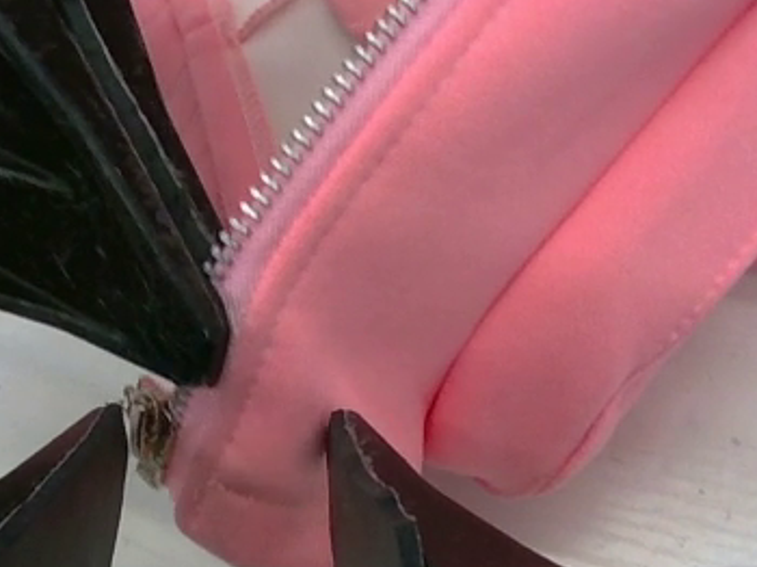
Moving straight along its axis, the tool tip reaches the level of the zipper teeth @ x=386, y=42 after 0.04 m.
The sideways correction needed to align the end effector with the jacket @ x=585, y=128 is 0.06 m to the right.
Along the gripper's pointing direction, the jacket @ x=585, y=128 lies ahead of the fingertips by 0.04 m.
